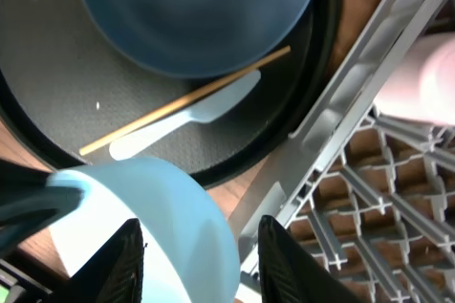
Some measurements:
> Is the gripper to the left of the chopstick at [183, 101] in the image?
no
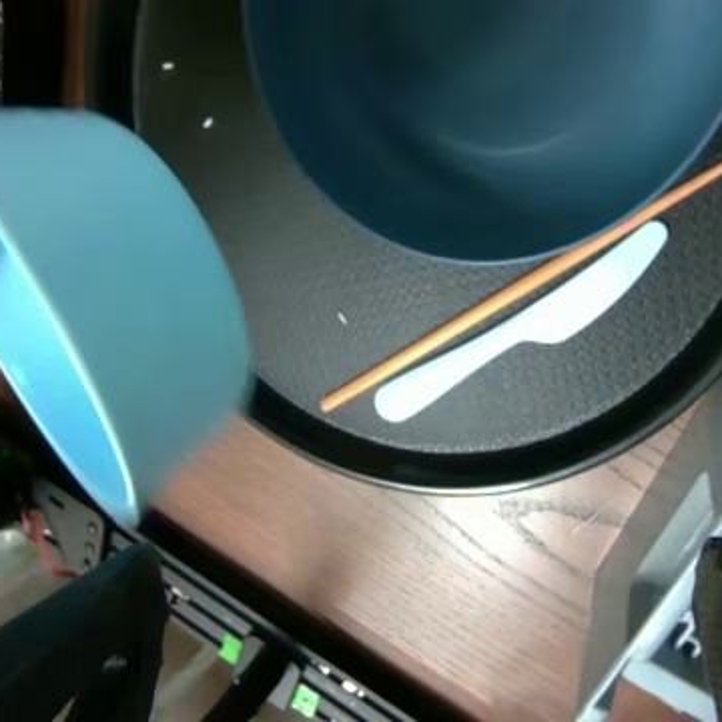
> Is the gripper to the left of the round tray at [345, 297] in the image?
no
